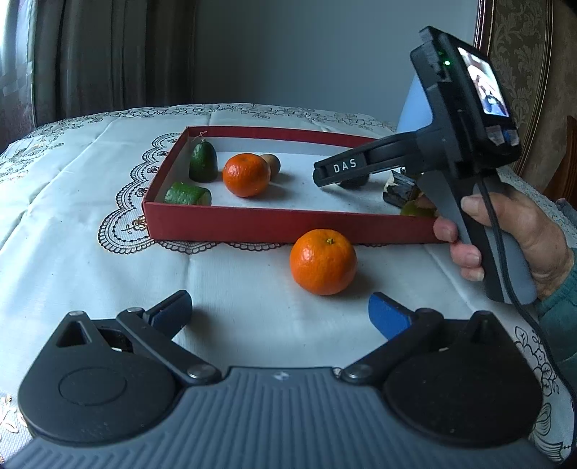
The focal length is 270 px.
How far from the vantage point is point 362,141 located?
1.185ft

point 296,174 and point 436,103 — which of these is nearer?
point 436,103

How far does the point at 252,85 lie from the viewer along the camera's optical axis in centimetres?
112.9

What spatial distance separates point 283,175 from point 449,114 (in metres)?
0.21

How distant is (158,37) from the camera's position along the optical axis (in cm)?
84.7

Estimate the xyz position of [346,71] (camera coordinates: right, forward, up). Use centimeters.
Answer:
(29.3, 105.1, 72.0)

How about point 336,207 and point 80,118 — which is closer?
point 336,207

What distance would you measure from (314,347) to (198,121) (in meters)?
0.44

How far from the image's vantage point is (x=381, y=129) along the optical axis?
0.58 m

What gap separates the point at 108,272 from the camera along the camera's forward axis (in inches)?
6.33

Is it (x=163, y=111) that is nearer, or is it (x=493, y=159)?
(x=493, y=159)

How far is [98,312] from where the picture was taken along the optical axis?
13.4cm

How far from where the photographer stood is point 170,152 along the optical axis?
245 mm

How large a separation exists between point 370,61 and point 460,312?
1204 mm

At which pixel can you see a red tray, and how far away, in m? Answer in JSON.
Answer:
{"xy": [289, 226], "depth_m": 0.194}

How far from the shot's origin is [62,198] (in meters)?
0.22

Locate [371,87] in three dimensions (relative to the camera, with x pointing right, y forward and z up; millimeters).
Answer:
(414, 1074, 658)

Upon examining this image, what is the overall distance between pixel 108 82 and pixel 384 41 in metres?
1.13

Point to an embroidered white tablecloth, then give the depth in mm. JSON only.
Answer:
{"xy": [72, 217], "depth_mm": 200}
